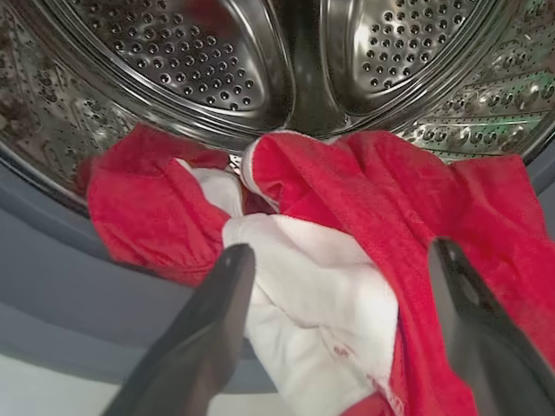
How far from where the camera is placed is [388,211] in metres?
0.17

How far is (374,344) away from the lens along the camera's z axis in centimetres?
14.3

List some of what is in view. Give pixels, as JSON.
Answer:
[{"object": "perforated steel drum", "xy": [212, 45]}]

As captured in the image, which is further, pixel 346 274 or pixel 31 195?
pixel 31 195

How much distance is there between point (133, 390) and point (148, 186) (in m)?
0.15

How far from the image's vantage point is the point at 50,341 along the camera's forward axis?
0.590 feet

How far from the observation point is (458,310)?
78 millimetres

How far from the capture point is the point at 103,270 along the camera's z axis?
0.21 meters

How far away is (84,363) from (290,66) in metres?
0.33

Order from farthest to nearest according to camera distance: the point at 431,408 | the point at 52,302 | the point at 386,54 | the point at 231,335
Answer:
the point at 386,54
the point at 52,302
the point at 431,408
the point at 231,335

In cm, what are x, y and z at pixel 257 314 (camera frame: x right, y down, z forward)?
(-0.7, 4.0, 17.1)

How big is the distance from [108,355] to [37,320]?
30mm

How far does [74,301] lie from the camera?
0.632 ft

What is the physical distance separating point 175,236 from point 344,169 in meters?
0.08

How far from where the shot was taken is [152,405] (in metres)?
0.07

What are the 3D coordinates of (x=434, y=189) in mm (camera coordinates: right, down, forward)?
(70, -8, 189)

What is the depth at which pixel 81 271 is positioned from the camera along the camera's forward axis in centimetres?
20.2

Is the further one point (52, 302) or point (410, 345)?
point (52, 302)
